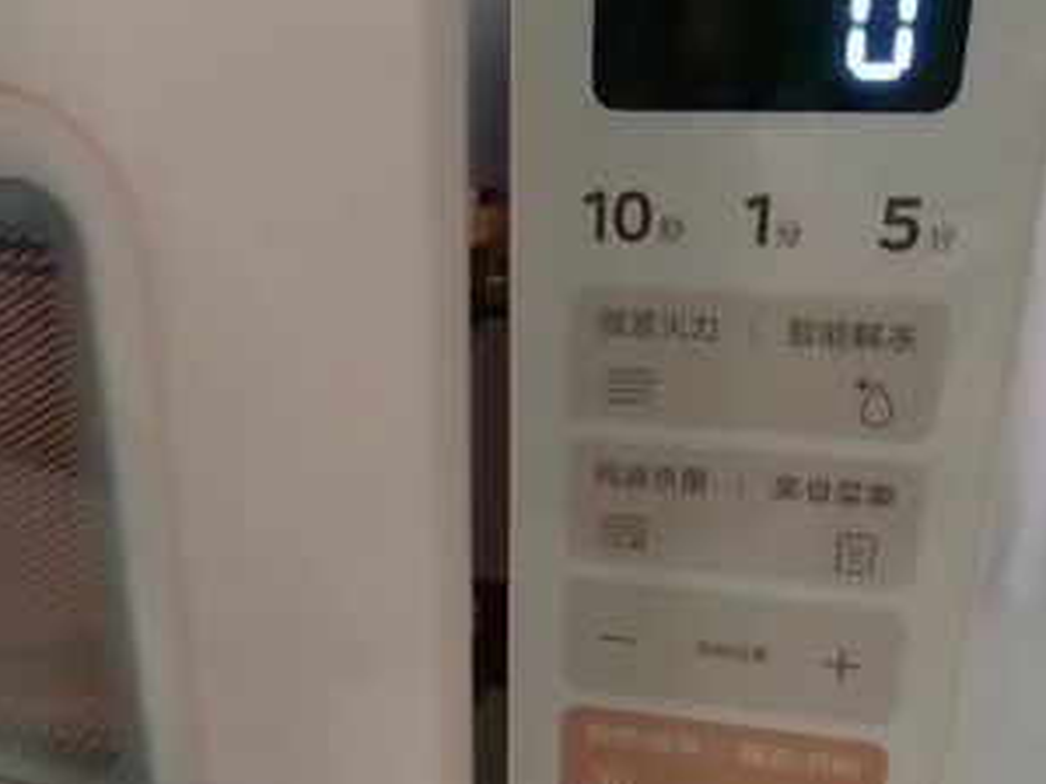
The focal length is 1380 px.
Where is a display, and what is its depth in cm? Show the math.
Position in the image: (848, 22)
Edges: (596, 21), (967, 21)
Apparent span = 967 - 596 = 371 px
True span ~ 5.2 cm
Depth = focal length * true span / apparent span = 1380 * 5.2 / 371 = 19.3 cm
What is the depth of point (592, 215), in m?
0.219
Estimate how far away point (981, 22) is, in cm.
19.2
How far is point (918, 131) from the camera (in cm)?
20.0
